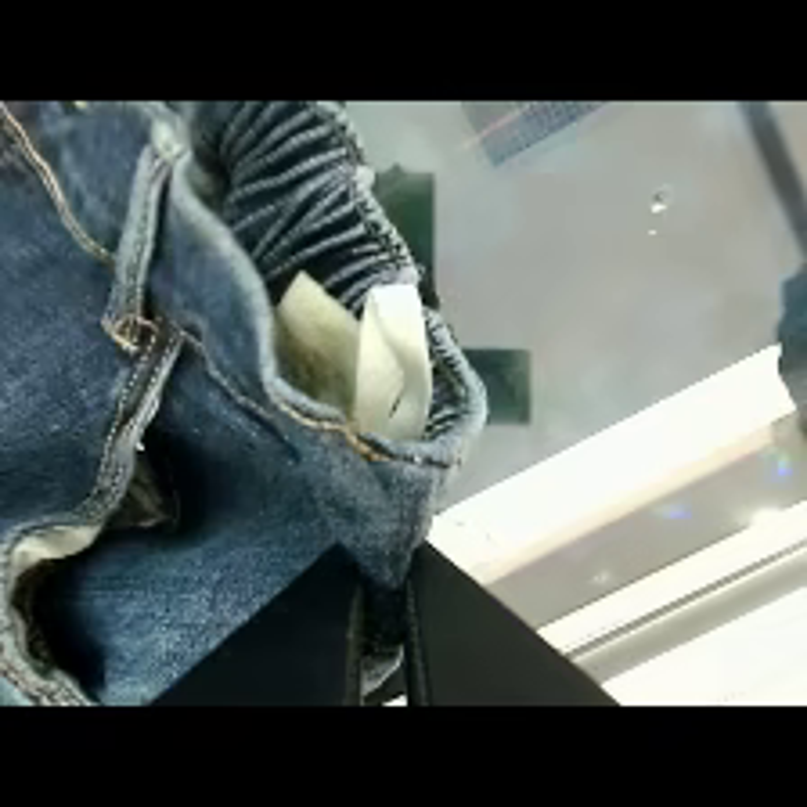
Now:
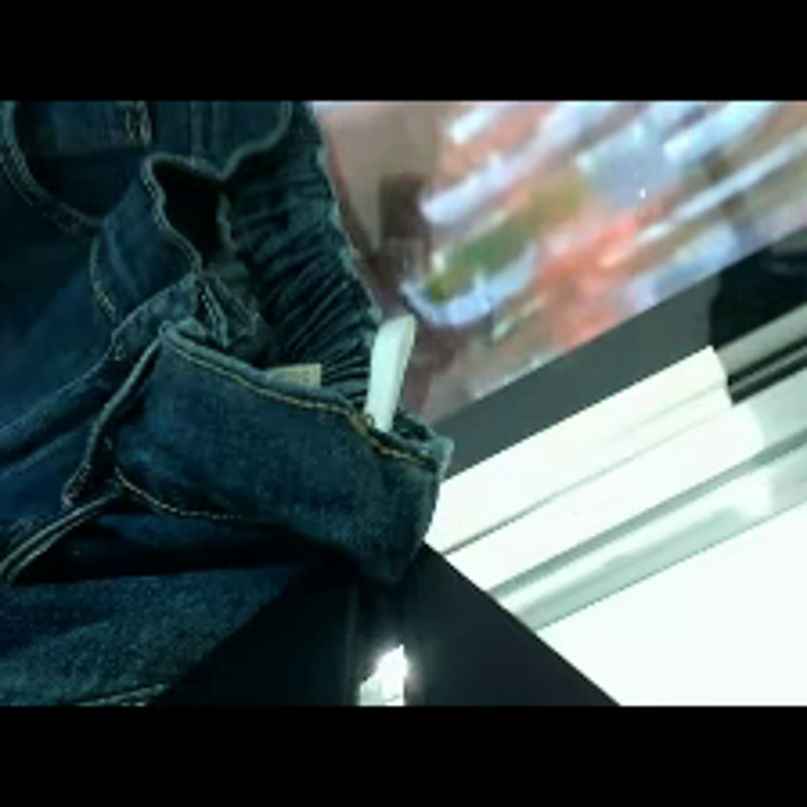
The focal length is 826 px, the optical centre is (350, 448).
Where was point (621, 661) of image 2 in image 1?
out of view
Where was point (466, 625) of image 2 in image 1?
on the gripper
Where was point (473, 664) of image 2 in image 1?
on the gripper
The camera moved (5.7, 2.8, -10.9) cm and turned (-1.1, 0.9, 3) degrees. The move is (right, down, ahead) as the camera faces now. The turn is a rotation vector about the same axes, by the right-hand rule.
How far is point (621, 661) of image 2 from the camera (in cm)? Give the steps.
Match in image 1: out of view, so can't triangulate
Estimated depth ≈ 38.8 cm
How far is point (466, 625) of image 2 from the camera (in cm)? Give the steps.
Match in image 1: it moves with the camera, so can't triangulate
Estimated depth ≈ 12.1 cm
